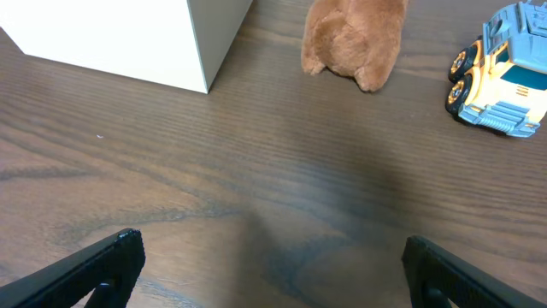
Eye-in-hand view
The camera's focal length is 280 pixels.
In pixel coordinates with the origin at the top-left and y increasing downward, which has the larger y value: the brown plush toy or the truck?
the truck
Would shifting the truck a little to the right in the picture bring it closer to the brown plush toy there?
no
Which way does the truck slide in the picture if it's pulled away from the brown plush toy, left or right?
right
If the photo were rotated 90 degrees clockwise, which would be further right: the truck or the brown plush toy?
the brown plush toy
